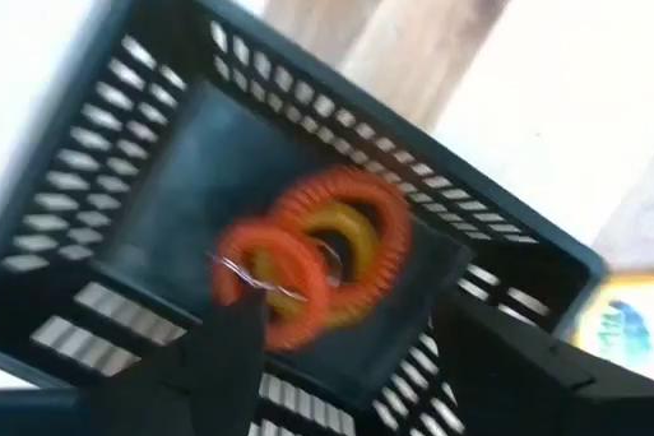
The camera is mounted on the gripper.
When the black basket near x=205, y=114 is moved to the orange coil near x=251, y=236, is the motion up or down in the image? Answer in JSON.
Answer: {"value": "down"}
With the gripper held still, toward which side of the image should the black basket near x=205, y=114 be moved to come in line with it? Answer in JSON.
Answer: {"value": "right"}
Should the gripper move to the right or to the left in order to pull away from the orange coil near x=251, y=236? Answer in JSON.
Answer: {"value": "right"}
